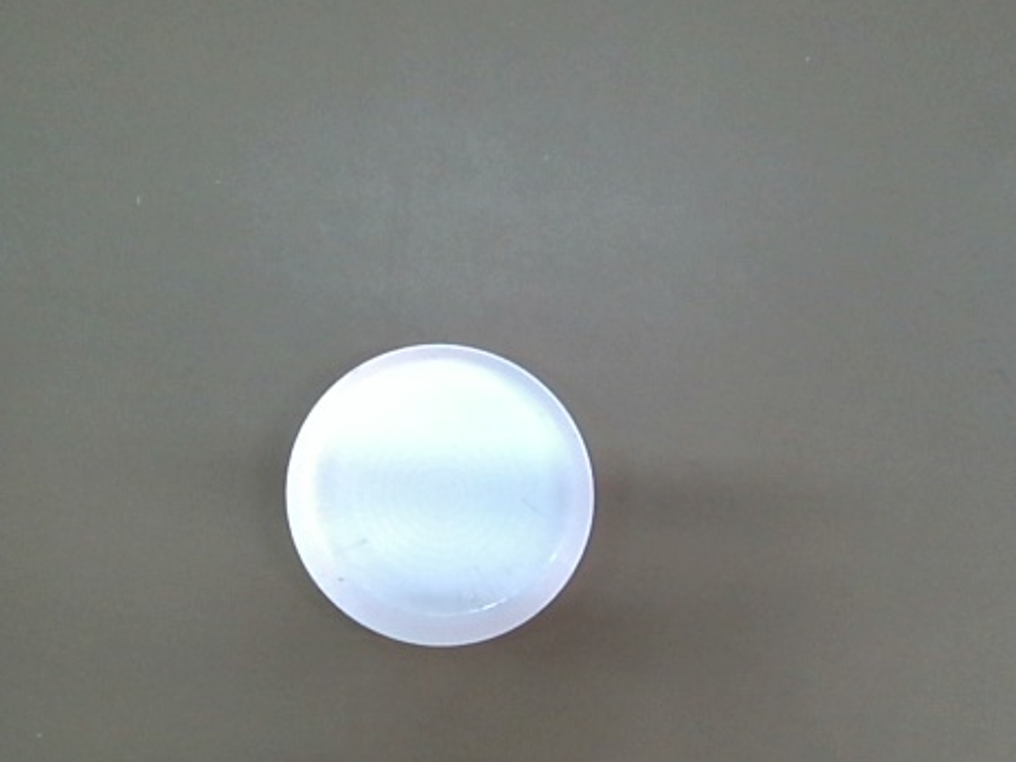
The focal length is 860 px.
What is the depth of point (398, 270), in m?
0.508
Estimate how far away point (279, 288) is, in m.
0.509
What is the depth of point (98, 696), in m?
0.554
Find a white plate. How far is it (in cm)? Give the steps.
Location: (438, 467)
Edge pixels: (288, 494), (593, 494)
Apparent span = 593 - 288 = 305 px
Real span ~ 18.4 cm
Distance from the camera = focal length * real span / apparent span = 860 * 18.4 / 305 = 51.9 cm
